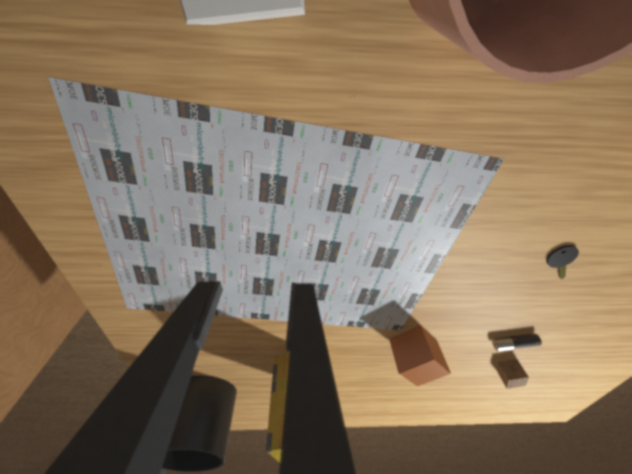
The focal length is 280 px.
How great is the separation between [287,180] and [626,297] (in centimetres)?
38.8

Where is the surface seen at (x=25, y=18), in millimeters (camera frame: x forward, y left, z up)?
(146, 152, 114)

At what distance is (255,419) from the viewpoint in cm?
46.3

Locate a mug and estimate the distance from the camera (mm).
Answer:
(201, 426), 328 mm

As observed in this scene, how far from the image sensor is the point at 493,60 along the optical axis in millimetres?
92

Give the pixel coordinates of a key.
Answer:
(562, 258)

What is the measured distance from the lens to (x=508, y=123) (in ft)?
0.617

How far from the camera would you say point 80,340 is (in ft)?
5.023

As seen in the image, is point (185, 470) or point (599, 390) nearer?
point (185, 470)

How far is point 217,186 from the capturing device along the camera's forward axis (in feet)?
0.681

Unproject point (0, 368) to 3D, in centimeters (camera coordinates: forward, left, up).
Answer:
(49.1, 55.4, -23.2)

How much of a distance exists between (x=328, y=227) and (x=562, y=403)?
54.8cm

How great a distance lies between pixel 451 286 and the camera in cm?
28.4

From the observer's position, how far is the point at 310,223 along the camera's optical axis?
0.231m

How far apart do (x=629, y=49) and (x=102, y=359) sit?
2.222m

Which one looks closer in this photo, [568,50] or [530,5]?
[568,50]

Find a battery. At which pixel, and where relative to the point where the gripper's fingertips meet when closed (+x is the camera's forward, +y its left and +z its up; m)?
[516, 342], offset (0.231, -0.259, -0.107)

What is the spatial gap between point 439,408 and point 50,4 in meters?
0.617

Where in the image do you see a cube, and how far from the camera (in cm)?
(513,373), 36.4 cm

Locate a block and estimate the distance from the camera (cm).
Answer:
[419, 356], 29.8 cm

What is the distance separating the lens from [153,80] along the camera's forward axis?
0.543 ft

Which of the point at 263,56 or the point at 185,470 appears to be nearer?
the point at 263,56
